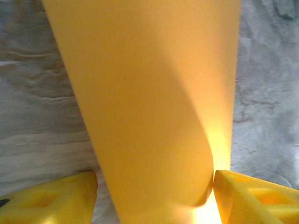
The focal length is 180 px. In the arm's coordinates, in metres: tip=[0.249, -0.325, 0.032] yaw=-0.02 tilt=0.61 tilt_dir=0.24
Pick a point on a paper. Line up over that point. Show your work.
Paper: at (150, 94)
Spot straight below the gripper: (143, 170)
Error right in the picture: about 0.005 m
Error up in the picture: about 0.042 m
Picture right, in the arm's axes = (cos(yaw), sin(yaw)) = (cos(-0.02), sin(-0.02)) = (1.000, -0.020)
Picture up, in the arm's axes = (-sin(yaw), cos(yaw)) = (0.020, 1.000)
Move = error right * picture right + error up * picture up = 0.005 * (1.000, -0.020) + 0.042 * (0.020, 1.000) = (0.006, 0.042) m
New position = tip + move = (0.249, -0.325) + (0.006, 0.042) = (0.255, -0.283) m
Length of the move = sqrt(0.006^2 + 0.042^2) = 0.042 m
Lined up already (within 0.02 m)? 0.042 >= 0.02, so no
